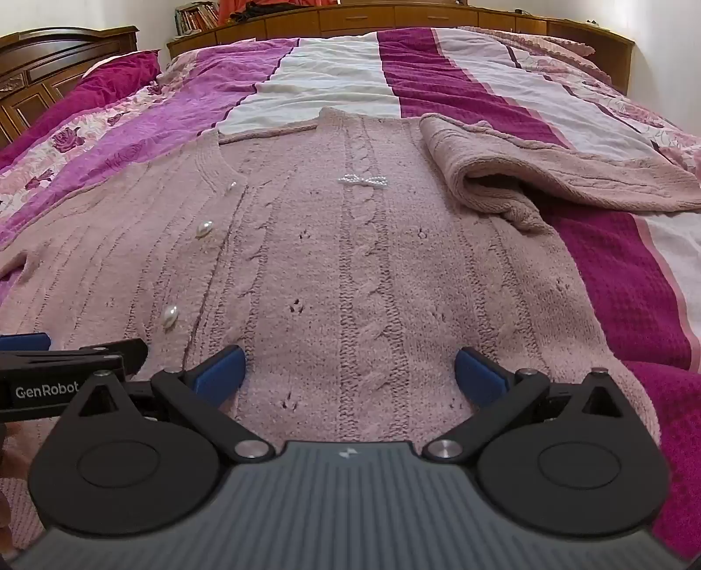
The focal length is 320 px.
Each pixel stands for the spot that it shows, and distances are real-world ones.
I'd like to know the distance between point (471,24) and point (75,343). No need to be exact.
2661 mm

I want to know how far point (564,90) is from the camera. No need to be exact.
475 mm

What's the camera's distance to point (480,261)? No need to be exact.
157 mm

